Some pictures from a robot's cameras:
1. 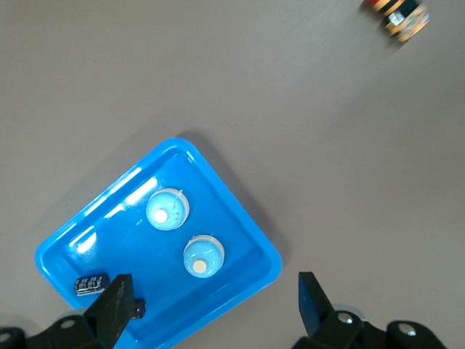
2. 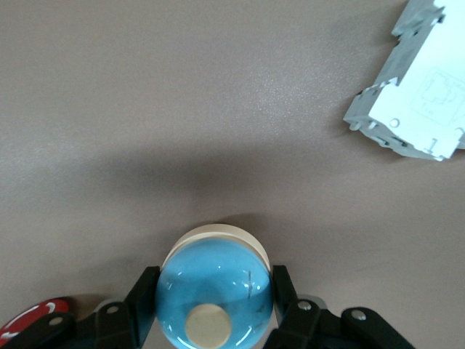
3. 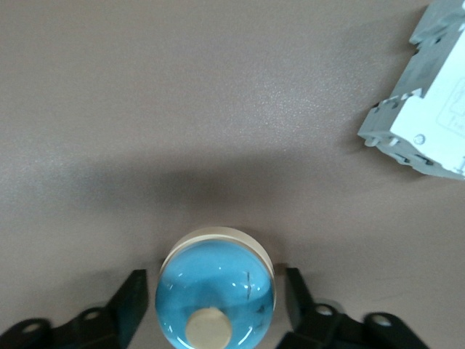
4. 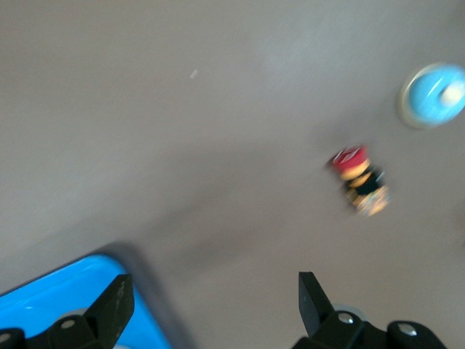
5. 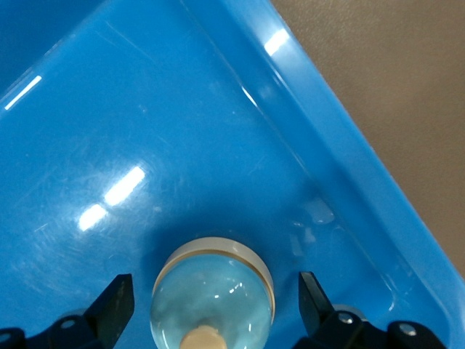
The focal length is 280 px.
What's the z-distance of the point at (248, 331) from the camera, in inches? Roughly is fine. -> 5 inches
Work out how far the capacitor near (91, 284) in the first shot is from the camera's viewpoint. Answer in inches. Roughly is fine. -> 17 inches
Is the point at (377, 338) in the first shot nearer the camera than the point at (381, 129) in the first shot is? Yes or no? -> yes
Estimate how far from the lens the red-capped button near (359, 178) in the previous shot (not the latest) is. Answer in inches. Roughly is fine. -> 13 inches
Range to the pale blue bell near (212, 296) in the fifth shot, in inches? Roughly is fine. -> 5 inches
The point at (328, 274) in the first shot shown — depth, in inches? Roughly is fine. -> 17 inches
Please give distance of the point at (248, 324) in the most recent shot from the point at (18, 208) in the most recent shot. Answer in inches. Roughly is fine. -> 5 inches
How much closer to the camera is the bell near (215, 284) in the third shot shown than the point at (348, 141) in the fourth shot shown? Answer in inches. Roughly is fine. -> 9 inches
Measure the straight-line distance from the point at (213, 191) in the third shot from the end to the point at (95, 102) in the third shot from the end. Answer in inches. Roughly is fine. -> 3 inches
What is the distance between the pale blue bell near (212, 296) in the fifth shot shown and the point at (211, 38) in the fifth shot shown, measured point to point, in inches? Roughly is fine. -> 5 inches
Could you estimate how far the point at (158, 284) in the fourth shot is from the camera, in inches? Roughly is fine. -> 15 inches
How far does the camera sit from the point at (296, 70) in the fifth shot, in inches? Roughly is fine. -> 4 inches
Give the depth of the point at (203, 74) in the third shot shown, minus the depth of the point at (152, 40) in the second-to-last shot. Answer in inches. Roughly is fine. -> -7 inches
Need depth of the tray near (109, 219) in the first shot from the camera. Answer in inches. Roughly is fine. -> 18 inches
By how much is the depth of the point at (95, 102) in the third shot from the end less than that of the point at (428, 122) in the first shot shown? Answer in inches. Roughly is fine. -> 10 inches
